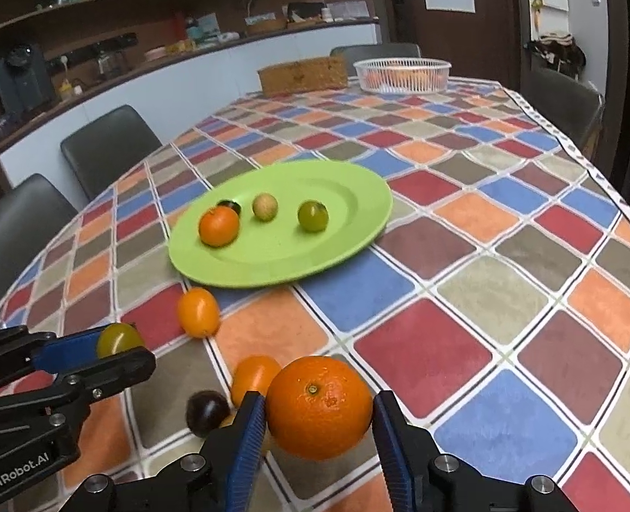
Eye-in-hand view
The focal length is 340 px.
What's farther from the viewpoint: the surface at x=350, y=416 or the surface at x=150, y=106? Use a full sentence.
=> Of the pair the surface at x=350, y=416 and the surface at x=150, y=106, the one farther out is the surface at x=150, y=106.
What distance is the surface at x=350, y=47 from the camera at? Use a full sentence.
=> The image puts the surface at x=350, y=47 at a depth of 117.3 cm.
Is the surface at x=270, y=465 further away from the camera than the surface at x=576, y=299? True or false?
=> False.
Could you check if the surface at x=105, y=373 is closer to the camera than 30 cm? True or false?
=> True.
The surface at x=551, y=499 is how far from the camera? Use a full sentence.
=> Along the camera's viewing axis, the surface at x=551, y=499 is 4.8 cm out.
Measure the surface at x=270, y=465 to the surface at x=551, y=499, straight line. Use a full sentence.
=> The real-world distance between the surface at x=270, y=465 and the surface at x=551, y=499 is approximately 14.2 cm.
